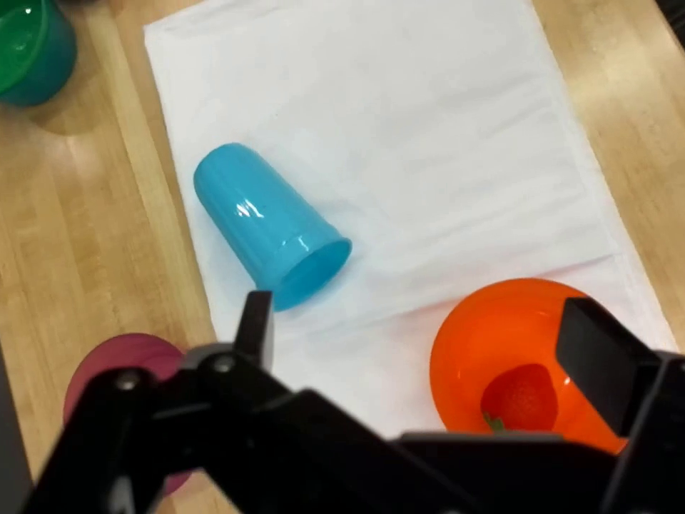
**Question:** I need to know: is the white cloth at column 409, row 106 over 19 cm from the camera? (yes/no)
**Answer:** Yes.

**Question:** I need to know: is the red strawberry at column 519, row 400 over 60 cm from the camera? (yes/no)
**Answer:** No.

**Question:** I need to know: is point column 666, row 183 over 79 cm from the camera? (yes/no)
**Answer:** No.

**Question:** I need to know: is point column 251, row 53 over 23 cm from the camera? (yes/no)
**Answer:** Yes.

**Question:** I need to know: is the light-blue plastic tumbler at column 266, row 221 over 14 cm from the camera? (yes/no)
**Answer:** Yes.

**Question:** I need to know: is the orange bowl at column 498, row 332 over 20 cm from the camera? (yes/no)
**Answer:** Yes.

